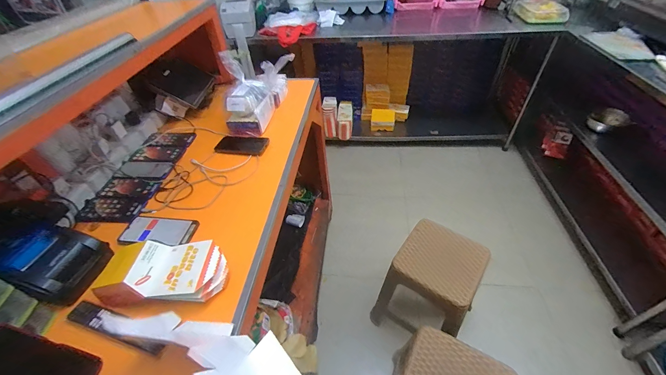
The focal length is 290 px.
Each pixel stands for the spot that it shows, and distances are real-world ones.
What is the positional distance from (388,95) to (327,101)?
0.41 meters

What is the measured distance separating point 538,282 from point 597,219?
1.758 feet

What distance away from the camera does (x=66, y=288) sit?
21.93 inches

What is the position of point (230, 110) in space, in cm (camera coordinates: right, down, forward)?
(-31.9, -23.8, 89.0)

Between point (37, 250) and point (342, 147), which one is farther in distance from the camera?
point (342, 147)

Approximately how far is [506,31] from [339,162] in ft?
4.09

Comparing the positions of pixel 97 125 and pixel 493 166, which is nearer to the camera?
pixel 97 125

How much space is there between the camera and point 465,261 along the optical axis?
103.3cm

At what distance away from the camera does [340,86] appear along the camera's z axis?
202.1cm

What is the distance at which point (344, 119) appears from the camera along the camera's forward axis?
1921 mm

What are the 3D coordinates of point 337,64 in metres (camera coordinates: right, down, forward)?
(0.028, -0.829, 1.929)

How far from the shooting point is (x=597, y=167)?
163.8cm

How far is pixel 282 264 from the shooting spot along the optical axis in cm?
138.2

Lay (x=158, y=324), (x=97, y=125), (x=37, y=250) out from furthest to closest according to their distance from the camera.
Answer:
(x=97, y=125) > (x=37, y=250) > (x=158, y=324)

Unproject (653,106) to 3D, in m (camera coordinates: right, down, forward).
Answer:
(1.320, -0.335, 1.179)

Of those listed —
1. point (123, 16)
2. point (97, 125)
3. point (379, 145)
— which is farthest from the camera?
point (379, 145)

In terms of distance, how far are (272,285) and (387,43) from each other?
1560 mm

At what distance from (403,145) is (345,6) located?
960 mm

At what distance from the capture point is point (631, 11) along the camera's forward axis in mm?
1191

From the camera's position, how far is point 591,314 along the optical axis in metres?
1.31

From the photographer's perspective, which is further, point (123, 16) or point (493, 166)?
point (493, 166)

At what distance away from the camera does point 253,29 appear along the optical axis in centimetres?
154.5

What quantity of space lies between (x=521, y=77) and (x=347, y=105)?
3.897ft
